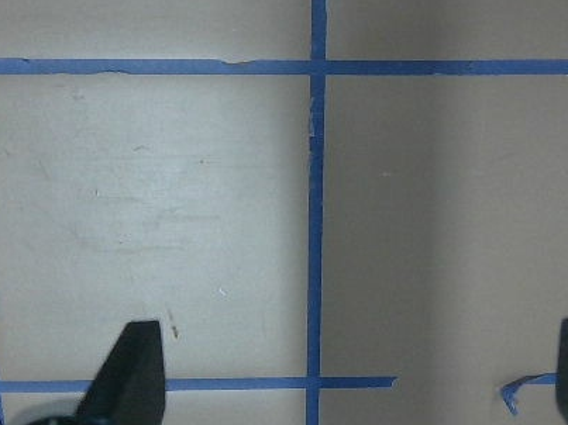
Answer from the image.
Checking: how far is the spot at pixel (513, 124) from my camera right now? It's about 438 mm away.
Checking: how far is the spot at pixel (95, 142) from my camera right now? It's about 443 mm away.
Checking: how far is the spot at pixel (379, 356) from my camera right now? It's about 496 mm away.
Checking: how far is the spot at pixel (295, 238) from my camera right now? It's about 466 mm away.
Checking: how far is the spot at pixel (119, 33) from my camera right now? It's about 419 mm away.
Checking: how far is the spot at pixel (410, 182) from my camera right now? It's about 451 mm away.
